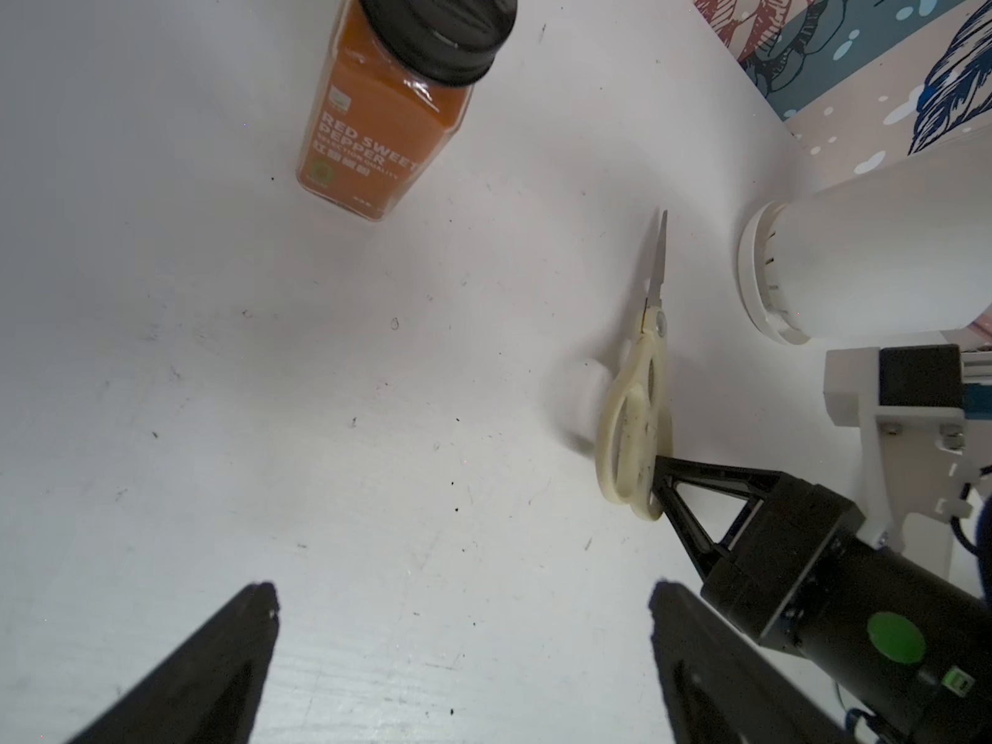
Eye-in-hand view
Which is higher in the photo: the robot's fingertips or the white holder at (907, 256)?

the white holder at (907, 256)

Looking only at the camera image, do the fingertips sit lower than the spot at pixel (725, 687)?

no

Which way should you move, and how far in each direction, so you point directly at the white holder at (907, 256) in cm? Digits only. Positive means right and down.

(+28.5, -2.5)

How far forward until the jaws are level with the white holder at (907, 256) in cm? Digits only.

20.6

